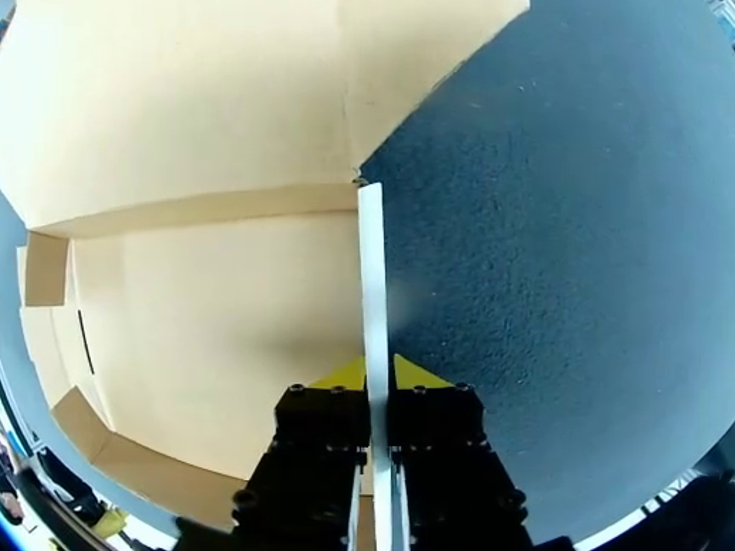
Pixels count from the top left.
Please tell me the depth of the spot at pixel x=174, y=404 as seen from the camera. about 11.5 cm
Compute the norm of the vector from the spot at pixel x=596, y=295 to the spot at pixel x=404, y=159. about 9.9 cm
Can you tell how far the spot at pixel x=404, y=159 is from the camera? about 10.0 cm
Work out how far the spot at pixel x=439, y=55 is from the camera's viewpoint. about 9.3 cm
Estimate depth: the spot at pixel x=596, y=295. about 10.0 cm
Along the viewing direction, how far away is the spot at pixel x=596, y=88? about 8.7 cm
